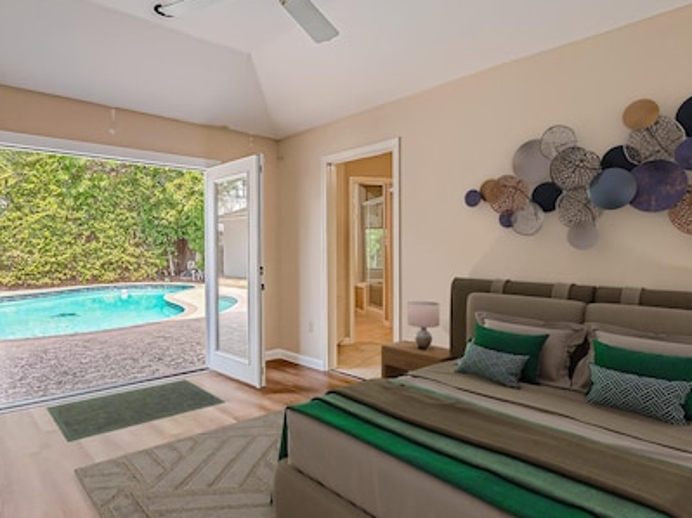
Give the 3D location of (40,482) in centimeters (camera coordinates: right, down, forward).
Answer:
(-184, 134, 255)

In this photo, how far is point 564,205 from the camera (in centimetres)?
320

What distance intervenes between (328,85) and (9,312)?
791 centimetres

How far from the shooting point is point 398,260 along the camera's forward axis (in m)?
4.21

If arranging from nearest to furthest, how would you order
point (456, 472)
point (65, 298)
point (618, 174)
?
point (456, 472), point (618, 174), point (65, 298)

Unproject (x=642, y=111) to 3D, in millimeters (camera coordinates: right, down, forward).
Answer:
(1783, -899, 2875)

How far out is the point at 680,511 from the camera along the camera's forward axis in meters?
1.40

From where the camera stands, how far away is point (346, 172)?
625 cm

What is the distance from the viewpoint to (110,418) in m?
3.48

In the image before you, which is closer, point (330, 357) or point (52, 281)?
point (330, 357)

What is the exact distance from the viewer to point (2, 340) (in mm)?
5999

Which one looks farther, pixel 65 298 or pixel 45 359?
pixel 65 298

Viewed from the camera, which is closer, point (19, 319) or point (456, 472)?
point (456, 472)

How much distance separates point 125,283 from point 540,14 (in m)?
10.5

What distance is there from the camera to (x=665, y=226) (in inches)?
113

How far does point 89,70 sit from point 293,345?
11.6 feet

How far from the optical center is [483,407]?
220 cm

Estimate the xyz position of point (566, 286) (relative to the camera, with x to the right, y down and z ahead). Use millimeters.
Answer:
(1465, 185, 3163)

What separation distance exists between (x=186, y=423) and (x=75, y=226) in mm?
8633

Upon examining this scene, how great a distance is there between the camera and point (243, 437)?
10.4 ft

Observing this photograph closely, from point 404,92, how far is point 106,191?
29.2ft

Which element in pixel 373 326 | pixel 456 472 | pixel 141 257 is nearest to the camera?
pixel 456 472

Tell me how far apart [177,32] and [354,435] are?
10.9 feet
